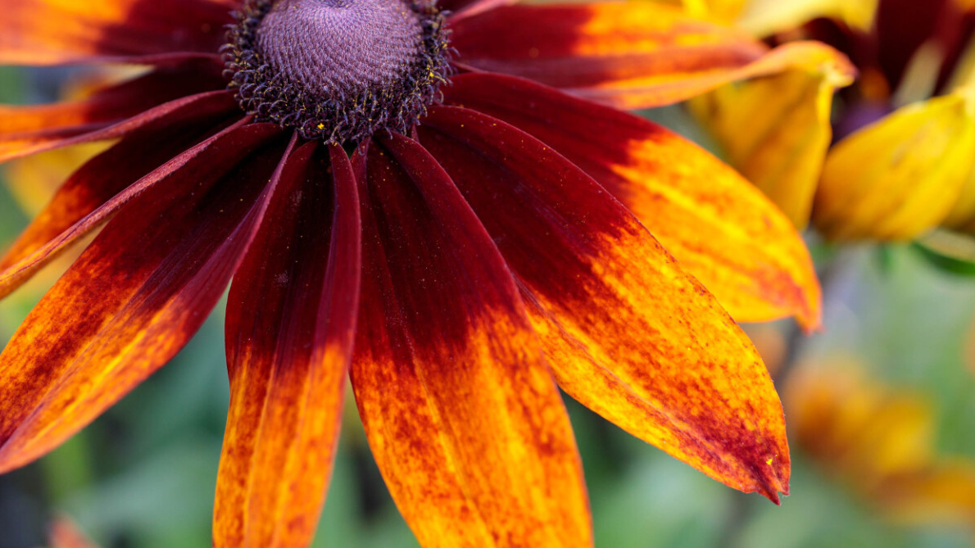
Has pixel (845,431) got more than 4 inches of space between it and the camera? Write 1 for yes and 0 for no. 1
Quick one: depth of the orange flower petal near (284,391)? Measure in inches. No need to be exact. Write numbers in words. Four inches.
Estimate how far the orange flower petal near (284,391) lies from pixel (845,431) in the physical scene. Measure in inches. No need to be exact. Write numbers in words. Six inches.
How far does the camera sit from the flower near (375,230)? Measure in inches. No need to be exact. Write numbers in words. Five inches.
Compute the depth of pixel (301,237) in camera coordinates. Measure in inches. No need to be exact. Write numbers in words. Five inches.
